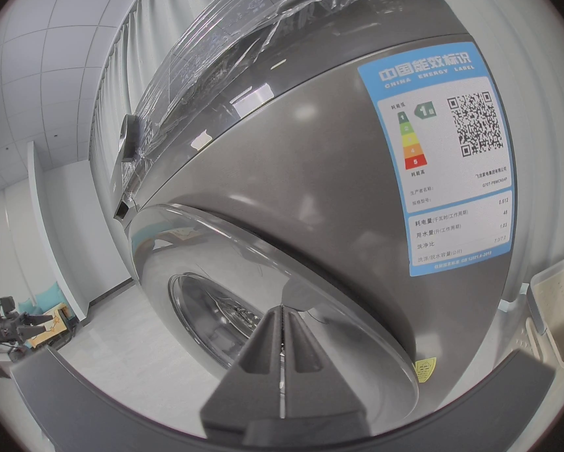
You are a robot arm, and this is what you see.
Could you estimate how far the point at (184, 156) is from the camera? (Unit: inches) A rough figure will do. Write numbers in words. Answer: four inches
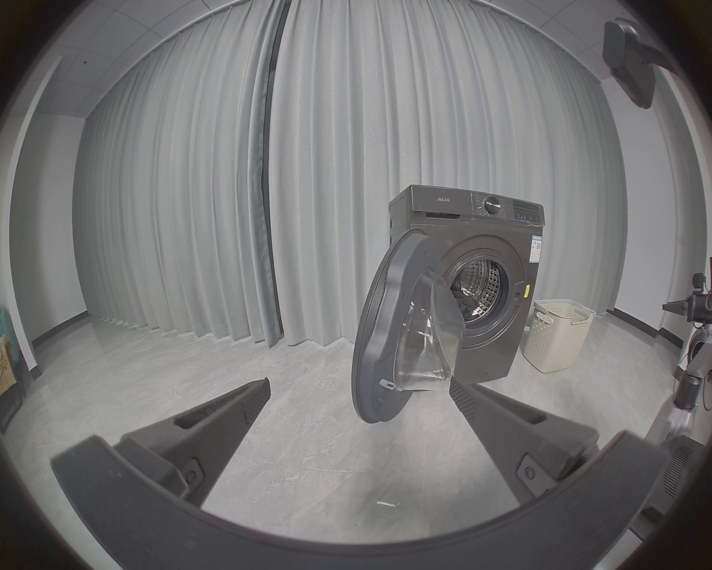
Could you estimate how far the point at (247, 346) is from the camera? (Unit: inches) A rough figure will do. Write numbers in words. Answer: forty-five inches
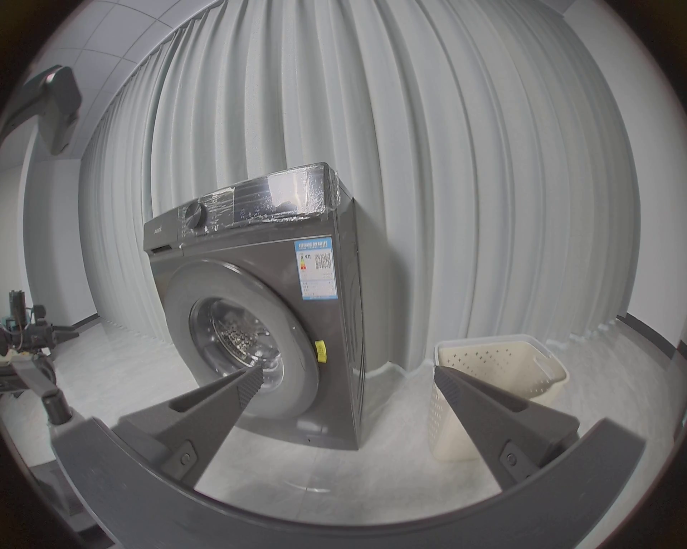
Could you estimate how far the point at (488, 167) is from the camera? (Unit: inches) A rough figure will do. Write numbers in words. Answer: twenty-two inches
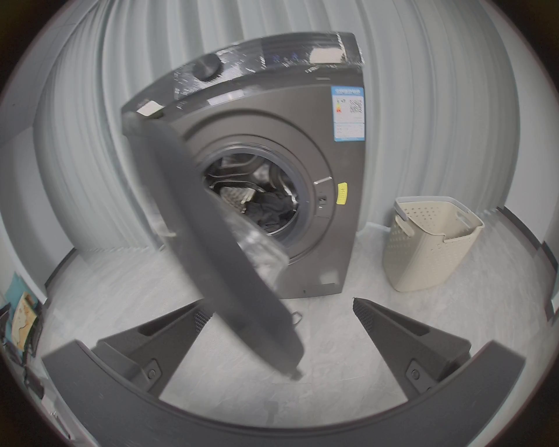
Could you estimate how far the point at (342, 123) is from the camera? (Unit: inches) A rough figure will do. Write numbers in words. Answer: ten inches
